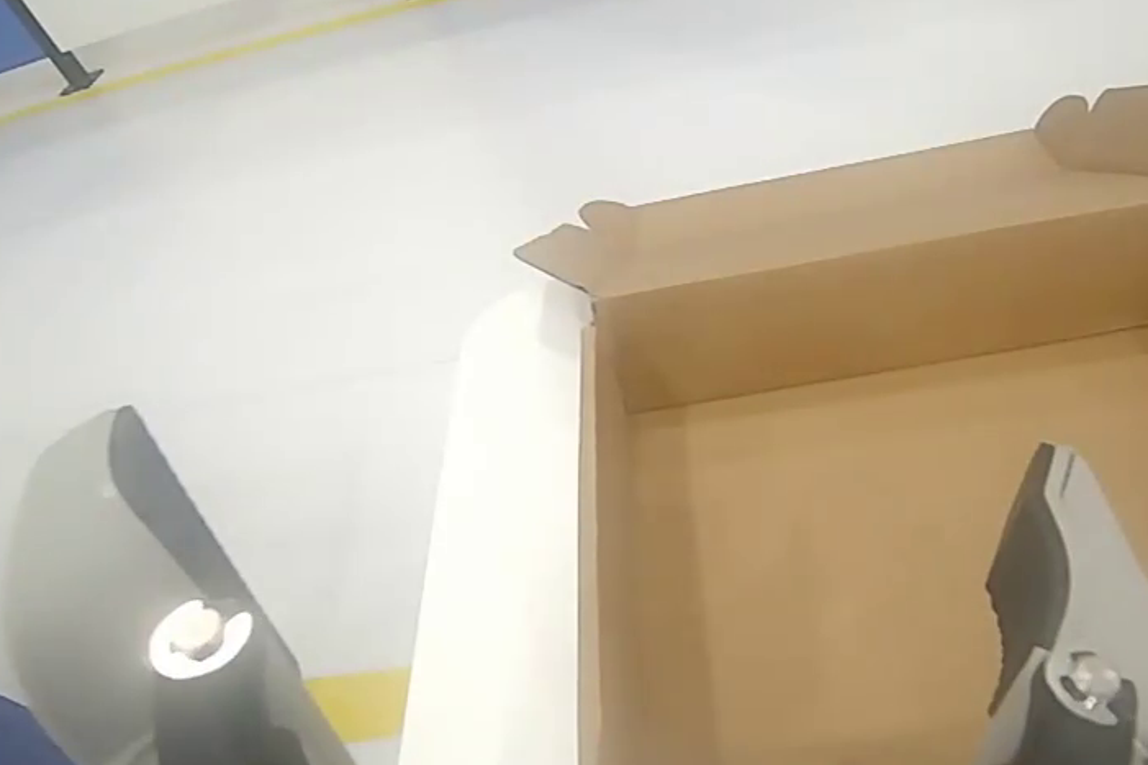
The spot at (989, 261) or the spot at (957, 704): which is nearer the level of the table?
The spot at (957, 704).
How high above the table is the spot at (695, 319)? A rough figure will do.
About 0.05 m.
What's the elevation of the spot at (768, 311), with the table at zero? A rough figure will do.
About 0.04 m.
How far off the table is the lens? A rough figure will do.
About 0.31 m.
